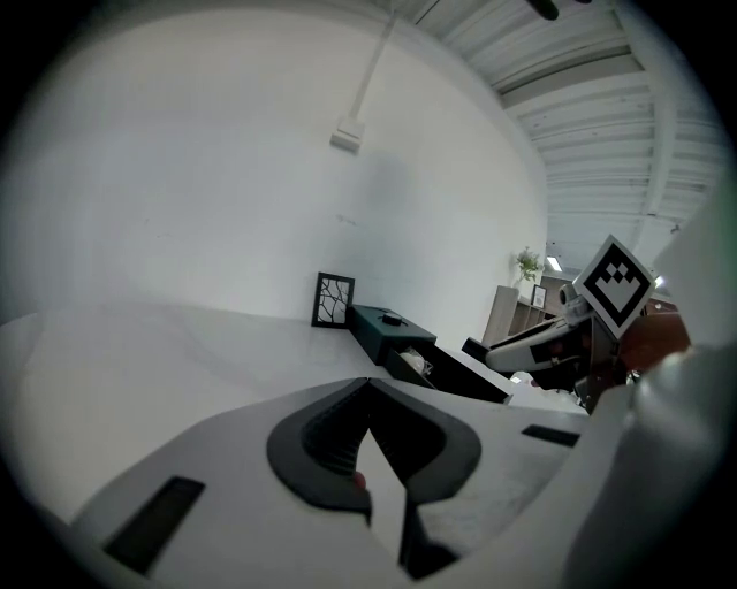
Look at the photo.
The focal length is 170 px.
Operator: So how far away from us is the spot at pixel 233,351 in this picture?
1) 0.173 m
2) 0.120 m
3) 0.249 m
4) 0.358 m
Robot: 3)
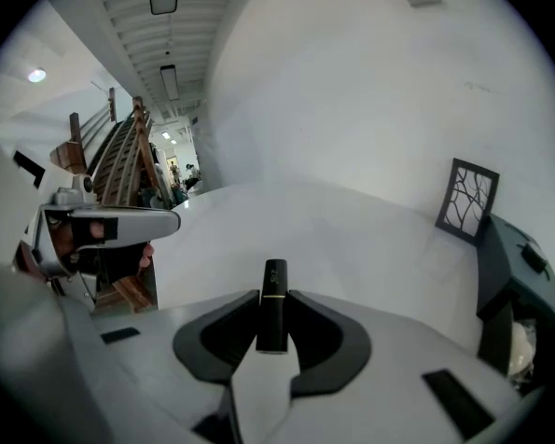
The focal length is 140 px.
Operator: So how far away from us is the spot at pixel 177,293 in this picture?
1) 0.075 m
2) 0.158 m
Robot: 2)
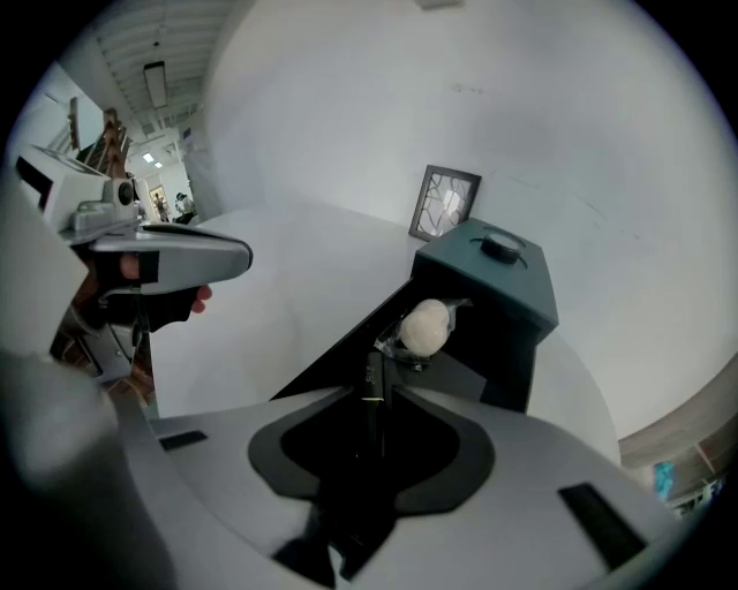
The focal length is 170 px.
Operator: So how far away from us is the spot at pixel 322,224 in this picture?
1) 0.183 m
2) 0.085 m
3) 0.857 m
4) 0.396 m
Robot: 4)
